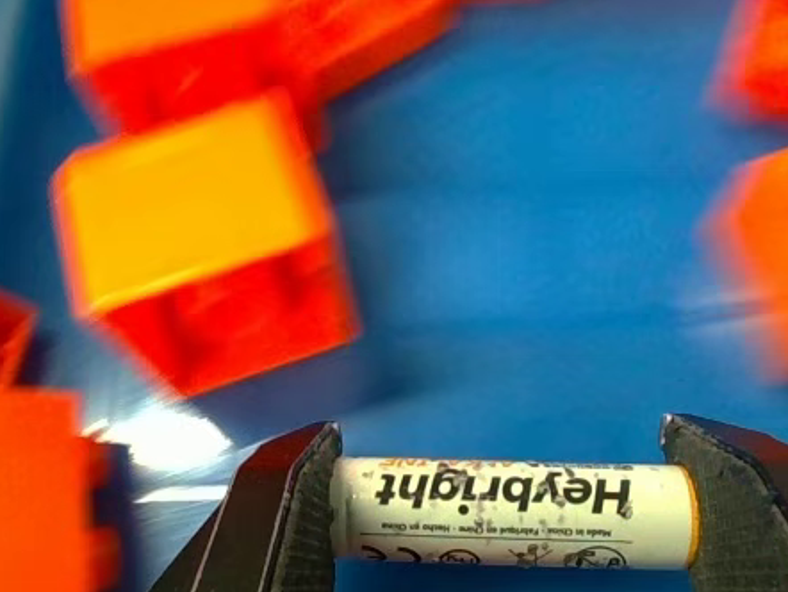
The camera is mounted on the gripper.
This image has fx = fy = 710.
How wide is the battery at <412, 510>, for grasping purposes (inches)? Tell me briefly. 0.5 inches or so.
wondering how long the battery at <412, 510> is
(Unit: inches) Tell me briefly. 1.9 inches end to end.
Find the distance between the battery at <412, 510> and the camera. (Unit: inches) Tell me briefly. Maybe 3.7 inches.
